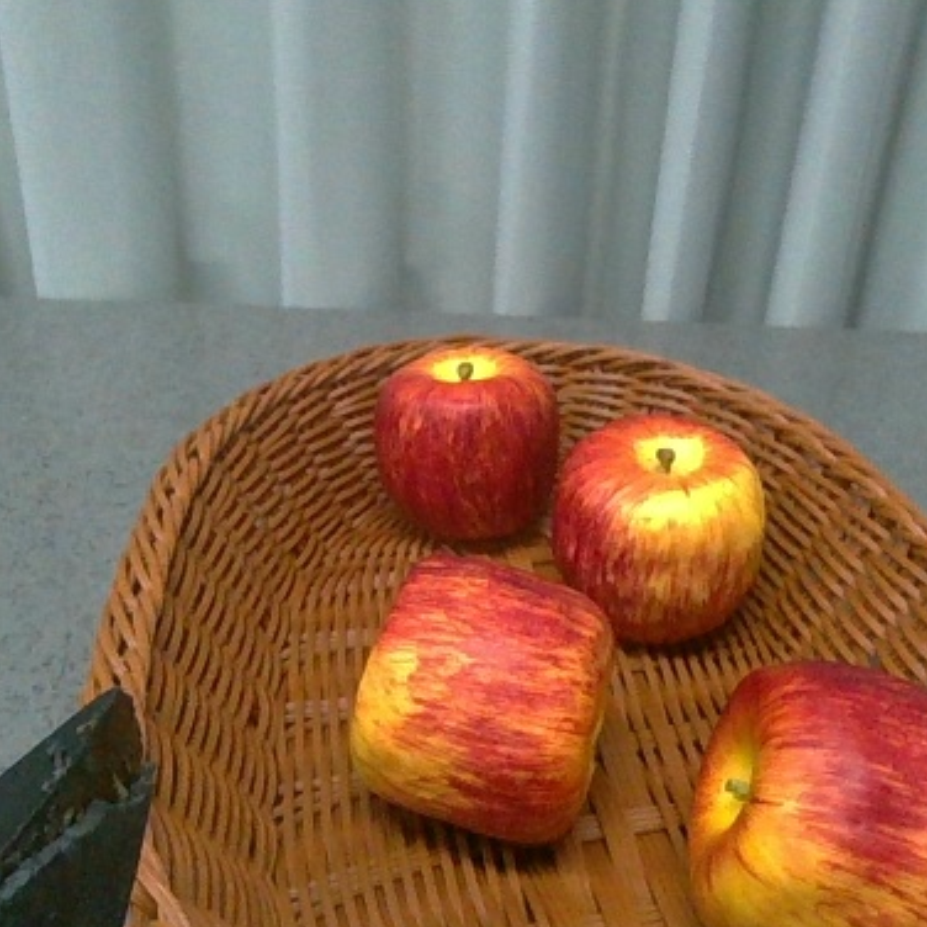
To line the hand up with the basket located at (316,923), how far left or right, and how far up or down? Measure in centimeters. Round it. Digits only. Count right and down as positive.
-4, 14

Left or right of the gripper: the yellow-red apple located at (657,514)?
right

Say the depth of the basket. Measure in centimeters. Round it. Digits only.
24

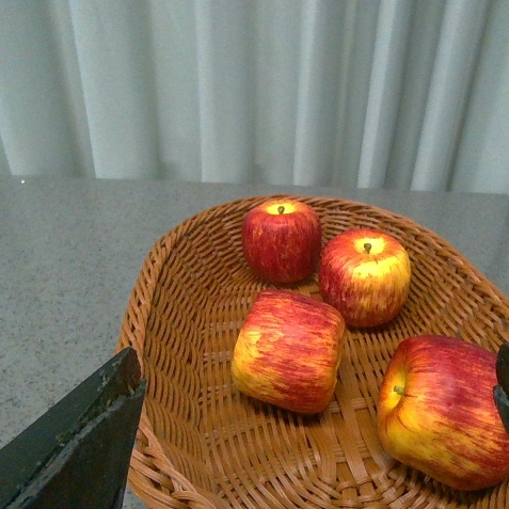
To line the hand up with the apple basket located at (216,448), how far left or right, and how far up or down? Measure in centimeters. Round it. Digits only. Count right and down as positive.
-4, 14

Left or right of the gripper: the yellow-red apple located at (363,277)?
right

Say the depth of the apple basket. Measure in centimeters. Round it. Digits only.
24

